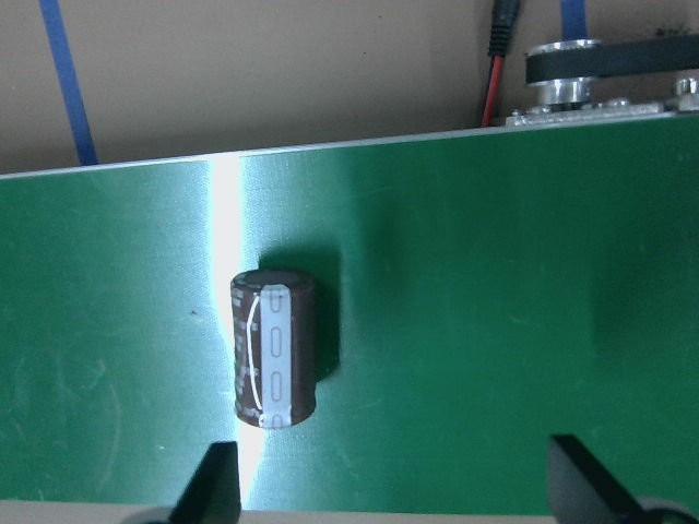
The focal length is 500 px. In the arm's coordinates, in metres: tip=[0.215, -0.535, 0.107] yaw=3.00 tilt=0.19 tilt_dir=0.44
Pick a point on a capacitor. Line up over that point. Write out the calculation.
Capacitor: pixel (273, 299)
Going straight down, the gripper lands at: (398, 395)
Offset right in the image: about -0.040 m
Offset up in the image: about 0.045 m
Image right, in the arm's axes = (cos(yaw), sin(yaw)) = (cos(3.00), sin(3.00)) = (-0.990, 0.141)
Image up, in the arm's axes = (-sin(yaw), cos(yaw)) = (-0.141, -0.990)
Move = offset right * image right + offset up * image up = -0.040 * (-0.990, 0.141) + 0.045 * (-0.141, -0.990) = (0.033, -0.050) m
Target = tip + move = (0.215, -0.535) + (0.033, -0.050) = (0.248, -0.585) m
Distance to move = sqrt(0.033^2 + (-0.050)^2) = 0.060 m
Lined up already (within 0.02 m)? 0.060 >= 0.02, so no
